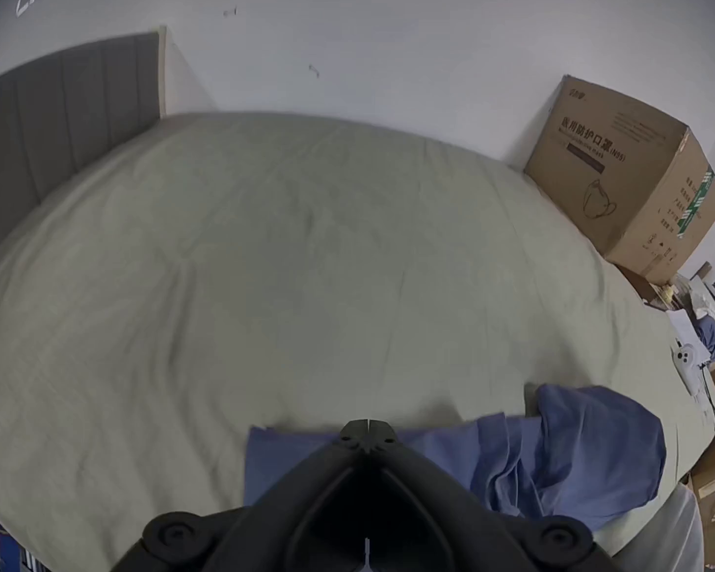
How far is point column 410, row 339 from where the picture was taken? Use mm. Answer in a sentence.
=> Along the camera's viewing axis, point column 410, row 339 is 275 millimetres out.
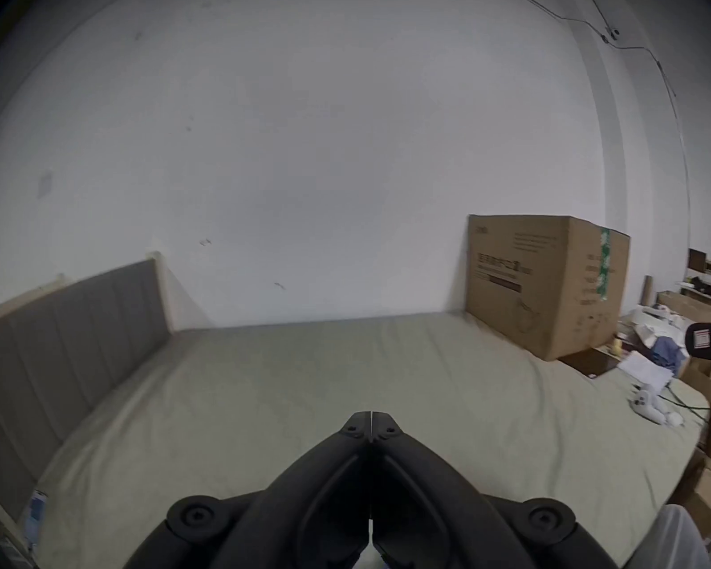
How far is point column 518, row 360 from where the picture was taken? Use mm. Answer in a sentence.
=> Along the camera's viewing axis, point column 518, row 360 is 704 millimetres out.
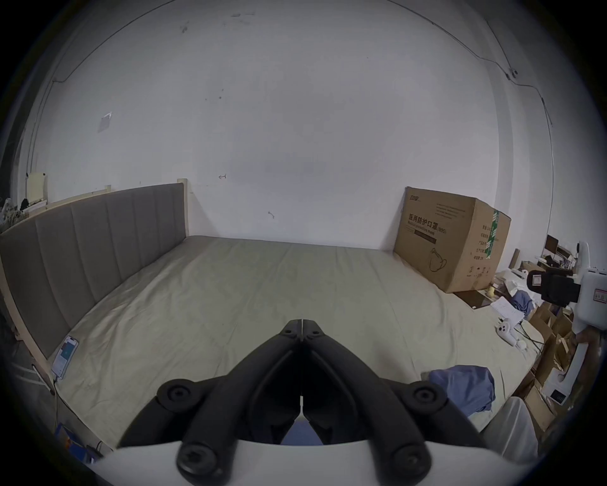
How far is point column 193, row 211 from where the picture was taken? Use mm. Answer in a sentence.
=> Along the camera's viewing axis, point column 193, row 211 is 1062 millimetres out.
